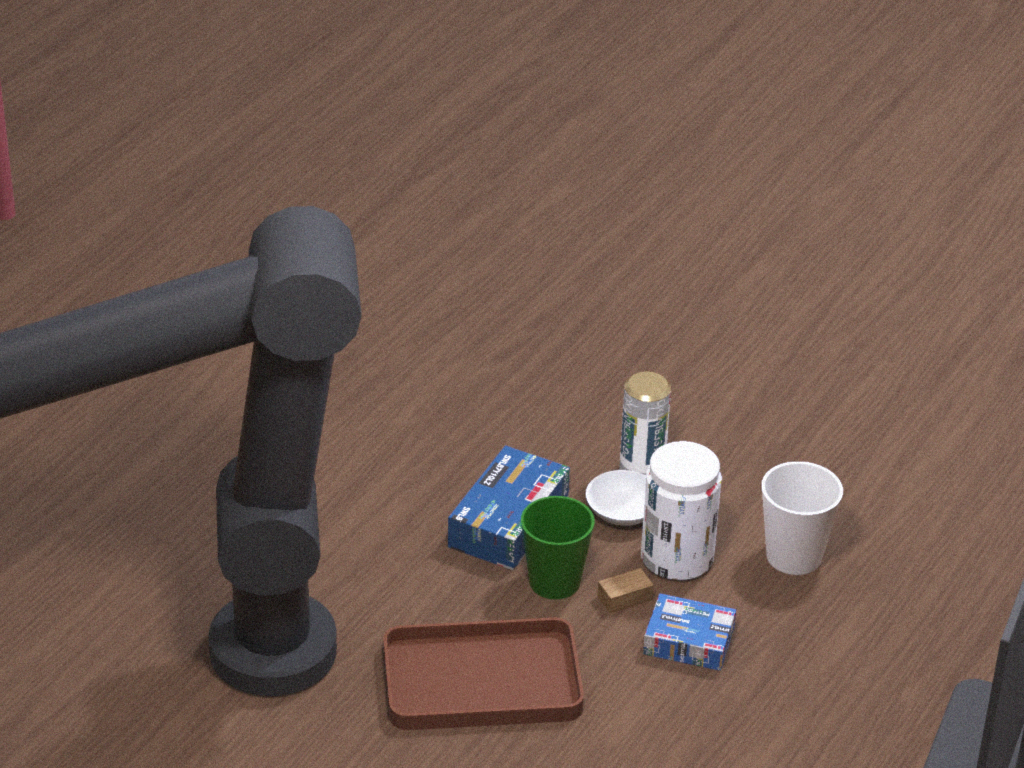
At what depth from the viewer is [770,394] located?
10.660ft

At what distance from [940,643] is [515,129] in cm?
110.1

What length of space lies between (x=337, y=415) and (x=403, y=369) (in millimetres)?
118

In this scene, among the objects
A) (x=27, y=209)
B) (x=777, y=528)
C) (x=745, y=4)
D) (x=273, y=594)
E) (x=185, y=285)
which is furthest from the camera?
(x=745, y=4)

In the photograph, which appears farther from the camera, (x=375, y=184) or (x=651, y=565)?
(x=375, y=184)

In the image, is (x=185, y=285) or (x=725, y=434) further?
(x=725, y=434)

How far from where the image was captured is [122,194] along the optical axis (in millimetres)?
3549

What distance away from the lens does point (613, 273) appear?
343.6cm

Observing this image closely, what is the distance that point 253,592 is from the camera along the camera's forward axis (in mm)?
2748

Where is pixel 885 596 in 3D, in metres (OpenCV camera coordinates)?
(0.413, 0.235, 2.974)

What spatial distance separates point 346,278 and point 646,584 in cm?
60.4

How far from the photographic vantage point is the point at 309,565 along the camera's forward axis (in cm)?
273.2

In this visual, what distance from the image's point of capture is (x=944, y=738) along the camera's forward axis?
279.2cm

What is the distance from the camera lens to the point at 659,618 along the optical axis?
114.01 inches

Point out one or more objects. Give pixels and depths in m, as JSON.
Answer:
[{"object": "box", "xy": [503, 506], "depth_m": 3.007}, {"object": "jar", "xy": [681, 510], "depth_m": 2.915}]

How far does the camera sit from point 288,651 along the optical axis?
111.52 inches

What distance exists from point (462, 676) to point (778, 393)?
0.62 metres

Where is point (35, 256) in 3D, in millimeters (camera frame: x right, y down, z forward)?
(-610, -163, 3436)
